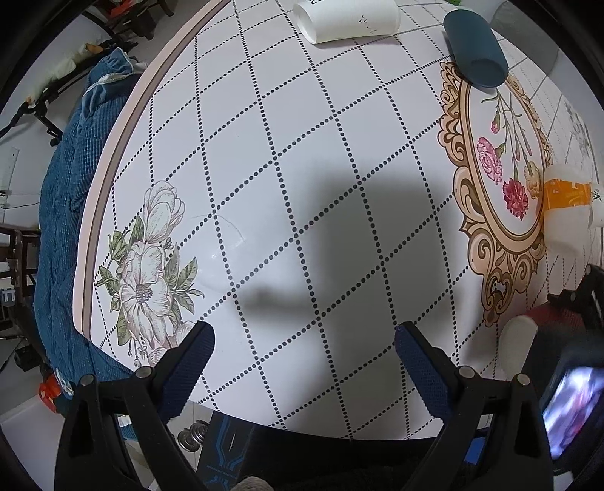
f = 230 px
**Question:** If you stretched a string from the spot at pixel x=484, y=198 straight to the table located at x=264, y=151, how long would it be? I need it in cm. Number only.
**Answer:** 21.1

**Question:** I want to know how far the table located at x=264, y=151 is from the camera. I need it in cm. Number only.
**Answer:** 17.3

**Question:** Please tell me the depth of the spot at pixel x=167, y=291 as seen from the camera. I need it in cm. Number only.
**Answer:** 17.7

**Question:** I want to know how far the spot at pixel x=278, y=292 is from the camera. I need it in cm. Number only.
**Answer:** 17.5

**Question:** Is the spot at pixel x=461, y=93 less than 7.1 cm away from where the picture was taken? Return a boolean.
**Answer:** False

